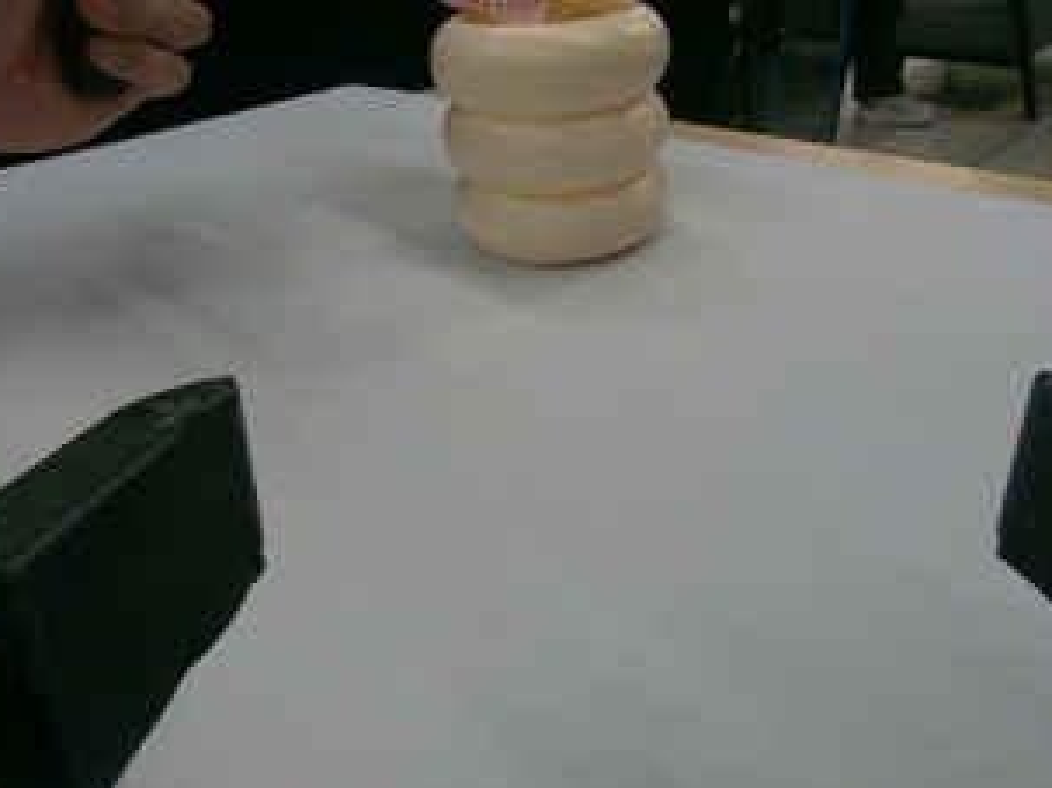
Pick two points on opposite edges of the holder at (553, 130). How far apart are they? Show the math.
Physical size ≈ 9.7 cm
Edges: (442, 133), (664, 133)
Size in pixels = 664 − 442 = 222 px
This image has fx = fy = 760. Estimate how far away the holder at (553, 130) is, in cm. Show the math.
Distance from the camera = focal length × physical size ÷ size in pixels = 760 × 9.7 ÷ 222 = 33.2 cm
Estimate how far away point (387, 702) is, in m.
0.165
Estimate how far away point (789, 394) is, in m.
0.251
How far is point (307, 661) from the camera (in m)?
0.175
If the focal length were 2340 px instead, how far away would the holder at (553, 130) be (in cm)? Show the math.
Distance from the camera = focal length × physical size ÷ size in pixels = 2340 × 9.7 ÷ 222 = 102.2 cm
